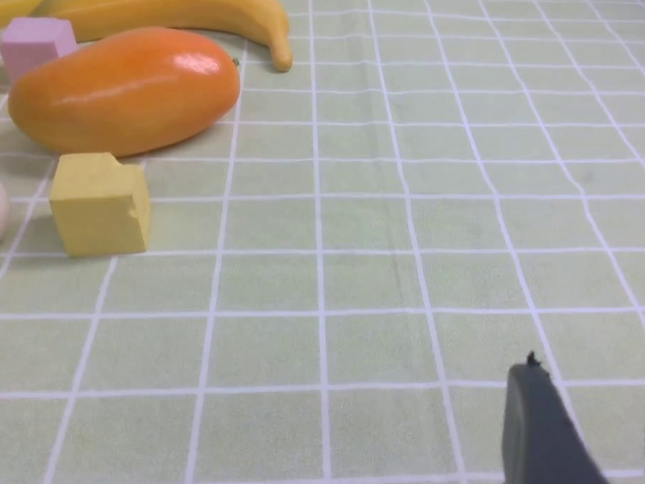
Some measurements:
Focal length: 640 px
[request] Which one's further back, the point at (300, 207) or the point at (464, 25)?
[reply] The point at (464, 25).
[request] So which is further, the point at (579, 120) or the point at (109, 258)?
[reply] The point at (579, 120).
[request] Guess how far the point at (68, 85) is from the lens.
[reply] Approximately 33.6 centimeters.
[request] what is distance of the point at (59, 351) to the camera
[reply] Approximately 26.6 centimeters.
[request] Please tell me the depth of the point at (315, 279) as seen from the camera.
[reply] Approximately 29.4 centimeters.
[request] Roughly how far is the point at (464, 25) from the point at (300, 207) in the actual scene?
[reply] Approximately 25.0 centimeters.
